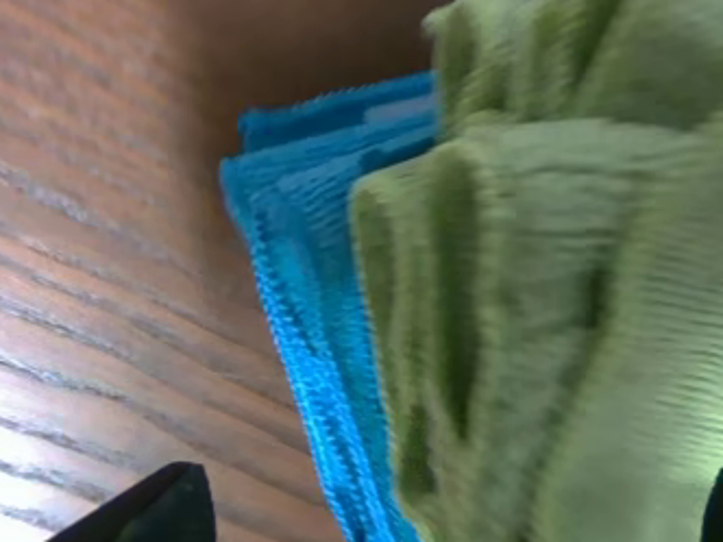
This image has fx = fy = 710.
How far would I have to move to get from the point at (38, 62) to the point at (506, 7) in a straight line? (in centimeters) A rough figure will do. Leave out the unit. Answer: 10
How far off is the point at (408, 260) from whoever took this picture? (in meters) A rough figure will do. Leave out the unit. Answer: 0.12
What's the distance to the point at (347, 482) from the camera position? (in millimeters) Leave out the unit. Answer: 181
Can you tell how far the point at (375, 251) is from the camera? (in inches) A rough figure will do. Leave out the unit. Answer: 5
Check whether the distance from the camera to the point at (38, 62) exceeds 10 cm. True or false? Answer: True.
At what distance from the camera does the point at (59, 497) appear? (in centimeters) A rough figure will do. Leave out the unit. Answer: 18
